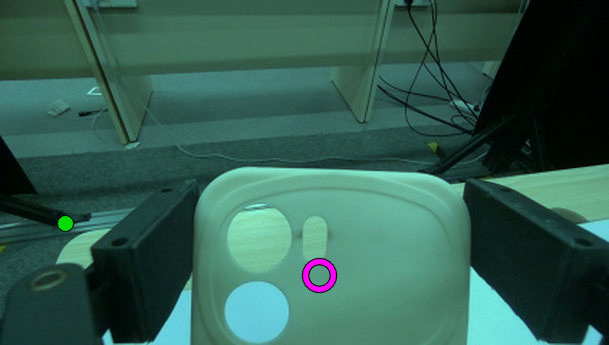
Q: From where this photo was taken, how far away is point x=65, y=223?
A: about 1.084 m
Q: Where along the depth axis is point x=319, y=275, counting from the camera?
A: about 0.089 m
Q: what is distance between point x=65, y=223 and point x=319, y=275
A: about 1.312 m
